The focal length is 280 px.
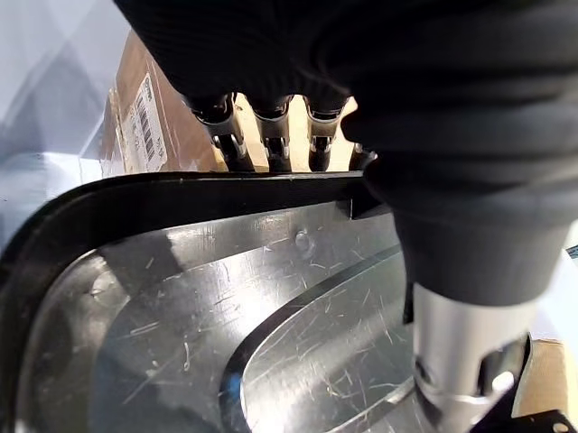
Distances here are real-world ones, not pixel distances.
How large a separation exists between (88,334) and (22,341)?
0.020 m

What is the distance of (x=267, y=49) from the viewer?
0.226 feet

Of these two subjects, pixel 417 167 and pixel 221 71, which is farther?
pixel 221 71

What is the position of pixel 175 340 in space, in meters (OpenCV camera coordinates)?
(-0.045, 0.041, 0.107)

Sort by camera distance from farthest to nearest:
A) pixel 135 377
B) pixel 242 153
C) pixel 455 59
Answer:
pixel 242 153 > pixel 135 377 > pixel 455 59

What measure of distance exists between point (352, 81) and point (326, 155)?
9.0 centimetres

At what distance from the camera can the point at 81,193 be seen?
89 mm

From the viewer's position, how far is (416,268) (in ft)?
0.219

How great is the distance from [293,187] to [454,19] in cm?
9.4

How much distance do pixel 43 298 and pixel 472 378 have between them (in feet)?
0.418

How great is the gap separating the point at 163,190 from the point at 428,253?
89mm

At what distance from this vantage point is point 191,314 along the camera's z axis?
0.361 ft

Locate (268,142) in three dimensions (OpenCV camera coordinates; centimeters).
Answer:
(-1.4, -4.5, 14.2)

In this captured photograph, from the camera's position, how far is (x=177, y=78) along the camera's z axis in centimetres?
8.6

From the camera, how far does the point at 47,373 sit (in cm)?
8.7

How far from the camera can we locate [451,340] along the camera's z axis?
68mm

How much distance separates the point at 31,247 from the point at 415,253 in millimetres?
101

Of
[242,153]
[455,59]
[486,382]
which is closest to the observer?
[455,59]

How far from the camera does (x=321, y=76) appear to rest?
6.7 cm

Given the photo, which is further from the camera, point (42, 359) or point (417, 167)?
point (42, 359)

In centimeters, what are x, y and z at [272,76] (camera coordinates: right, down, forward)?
(-0.7, -4.4, 7.9)

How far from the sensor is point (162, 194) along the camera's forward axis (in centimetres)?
10.3

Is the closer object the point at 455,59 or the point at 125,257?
the point at 455,59
